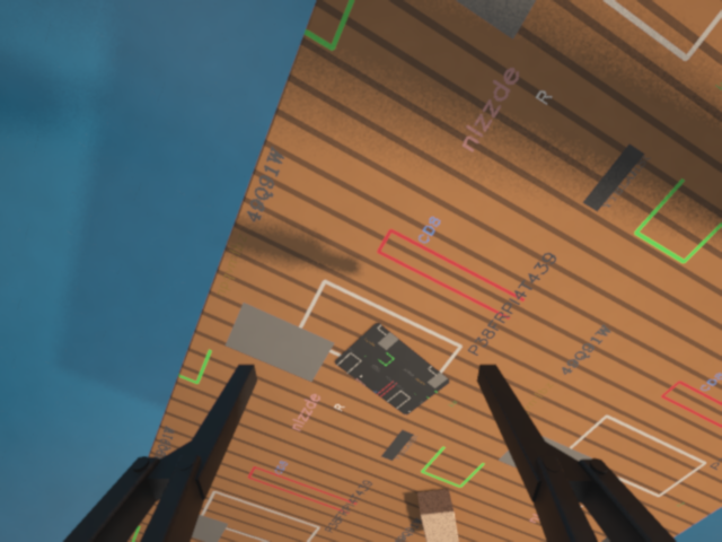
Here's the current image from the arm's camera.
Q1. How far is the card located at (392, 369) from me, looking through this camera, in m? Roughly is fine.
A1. 0.26 metres.

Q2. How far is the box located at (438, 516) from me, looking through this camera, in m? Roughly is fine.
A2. 0.30 metres.

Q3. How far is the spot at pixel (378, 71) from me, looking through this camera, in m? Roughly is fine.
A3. 0.18 metres.

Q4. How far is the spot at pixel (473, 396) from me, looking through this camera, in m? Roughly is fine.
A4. 0.27 metres.

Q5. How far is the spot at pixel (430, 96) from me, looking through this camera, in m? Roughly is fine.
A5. 0.18 metres.

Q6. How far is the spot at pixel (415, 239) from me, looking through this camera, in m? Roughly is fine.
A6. 0.22 metres.

